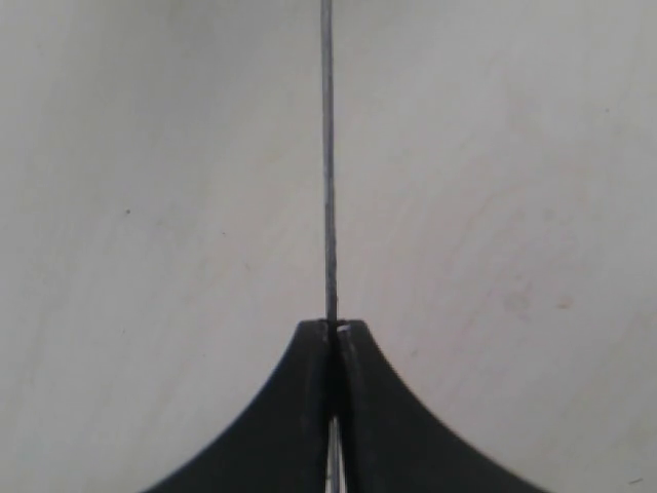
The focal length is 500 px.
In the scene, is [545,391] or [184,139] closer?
[545,391]

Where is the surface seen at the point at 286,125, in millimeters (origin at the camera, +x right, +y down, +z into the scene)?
(-15, -37, 192)

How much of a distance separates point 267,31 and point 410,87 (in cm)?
5.8

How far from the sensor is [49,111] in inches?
9.04

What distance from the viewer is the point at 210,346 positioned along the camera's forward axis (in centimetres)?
22.2

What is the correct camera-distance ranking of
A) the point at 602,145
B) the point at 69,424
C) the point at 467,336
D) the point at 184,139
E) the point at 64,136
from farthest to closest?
the point at 69,424
the point at 64,136
the point at 184,139
the point at 467,336
the point at 602,145

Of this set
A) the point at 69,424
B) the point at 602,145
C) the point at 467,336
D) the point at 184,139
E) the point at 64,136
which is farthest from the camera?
the point at 69,424

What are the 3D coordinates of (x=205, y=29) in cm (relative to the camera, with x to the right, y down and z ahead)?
(-4.7, -7.5, 19.6)

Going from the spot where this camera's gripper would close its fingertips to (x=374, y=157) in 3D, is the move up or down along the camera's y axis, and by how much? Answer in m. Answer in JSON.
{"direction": "up", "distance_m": 0.056}

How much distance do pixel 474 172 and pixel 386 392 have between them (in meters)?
0.108

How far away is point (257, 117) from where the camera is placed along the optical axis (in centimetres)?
19.6

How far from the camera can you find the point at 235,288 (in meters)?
0.213

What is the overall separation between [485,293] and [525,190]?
3.8cm

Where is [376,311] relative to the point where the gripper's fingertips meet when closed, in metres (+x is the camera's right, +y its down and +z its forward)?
(0.017, 0.002, 0.074)

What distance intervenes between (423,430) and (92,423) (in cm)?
23.5

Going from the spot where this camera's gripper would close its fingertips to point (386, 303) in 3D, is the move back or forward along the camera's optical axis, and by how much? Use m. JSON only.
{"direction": "forward", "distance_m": 0.072}

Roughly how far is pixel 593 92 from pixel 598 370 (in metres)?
0.090

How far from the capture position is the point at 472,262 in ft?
0.584

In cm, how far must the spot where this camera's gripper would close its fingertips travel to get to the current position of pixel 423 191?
8.1

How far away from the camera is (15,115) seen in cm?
23.7

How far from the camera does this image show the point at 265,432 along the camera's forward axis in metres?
0.072

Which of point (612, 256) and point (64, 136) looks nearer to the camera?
point (612, 256)

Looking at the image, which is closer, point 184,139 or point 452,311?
point 452,311

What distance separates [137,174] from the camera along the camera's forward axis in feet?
0.720

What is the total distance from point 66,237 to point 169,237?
58 millimetres

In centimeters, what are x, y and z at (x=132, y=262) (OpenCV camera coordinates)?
(-8.7, 1.7, 22.9)

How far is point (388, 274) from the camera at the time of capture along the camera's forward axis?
189 millimetres
